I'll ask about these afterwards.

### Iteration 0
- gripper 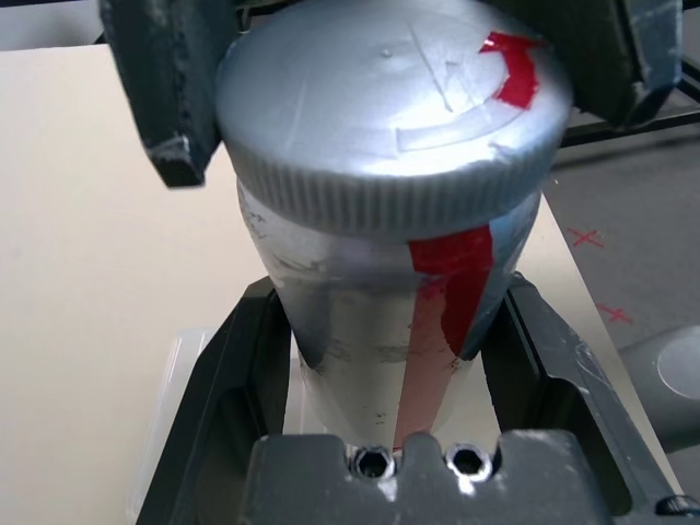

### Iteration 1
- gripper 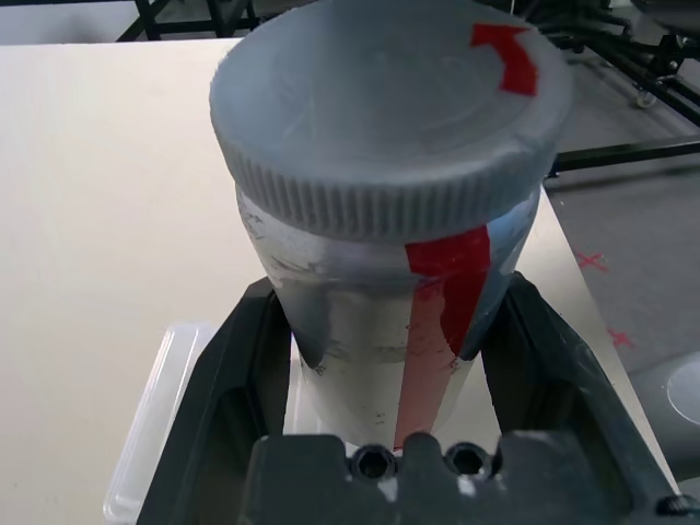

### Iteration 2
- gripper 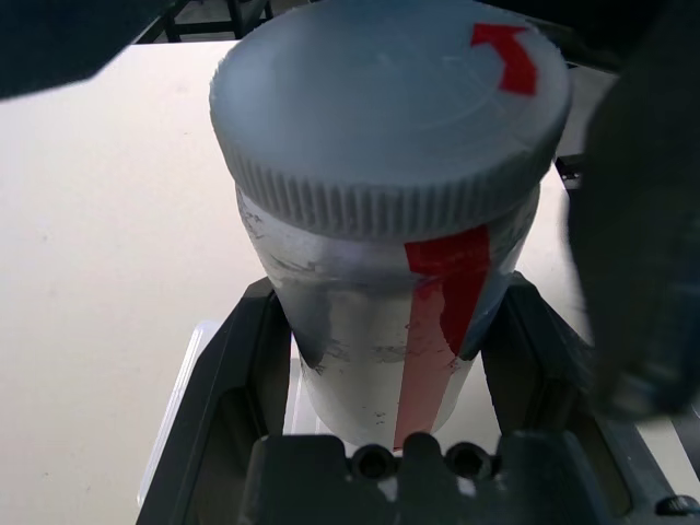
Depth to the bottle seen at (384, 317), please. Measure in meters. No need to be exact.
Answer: 0.07 meters
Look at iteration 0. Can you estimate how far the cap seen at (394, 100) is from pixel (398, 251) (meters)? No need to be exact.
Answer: 0.02 meters
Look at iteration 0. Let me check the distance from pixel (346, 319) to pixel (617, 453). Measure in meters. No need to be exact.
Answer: 0.05 meters
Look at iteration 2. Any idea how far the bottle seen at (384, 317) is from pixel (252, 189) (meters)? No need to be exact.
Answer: 0.03 meters
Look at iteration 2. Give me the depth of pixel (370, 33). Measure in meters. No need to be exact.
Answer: 0.06 meters
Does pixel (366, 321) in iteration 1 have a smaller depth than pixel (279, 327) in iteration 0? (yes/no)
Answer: Yes
